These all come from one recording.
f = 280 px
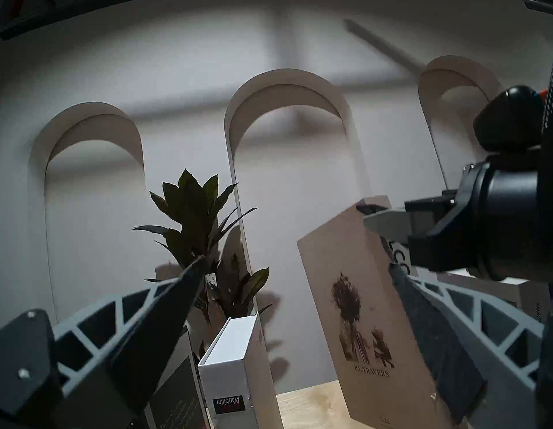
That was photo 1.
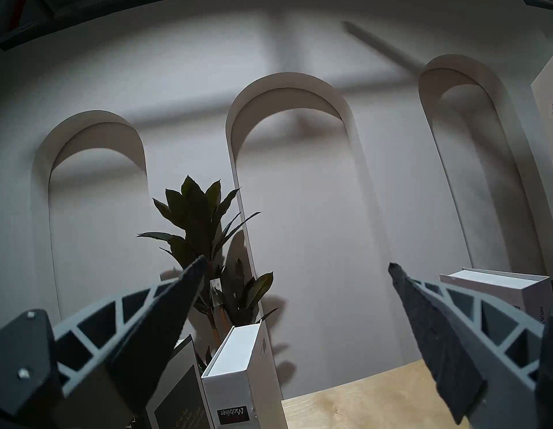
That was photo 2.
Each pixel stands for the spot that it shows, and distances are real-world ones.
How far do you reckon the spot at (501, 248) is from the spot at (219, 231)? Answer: Approx. 1.92 m
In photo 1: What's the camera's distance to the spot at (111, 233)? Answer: Approx. 1.73 m
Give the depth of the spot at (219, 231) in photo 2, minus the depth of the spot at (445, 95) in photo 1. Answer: -0.37 m
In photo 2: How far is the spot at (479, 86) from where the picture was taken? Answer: Approx. 1.92 m
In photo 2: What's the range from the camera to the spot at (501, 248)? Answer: Approx. 1.74 m
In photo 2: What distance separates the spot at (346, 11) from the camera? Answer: Approx. 1.79 m
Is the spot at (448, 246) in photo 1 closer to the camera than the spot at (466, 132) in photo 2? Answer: Yes
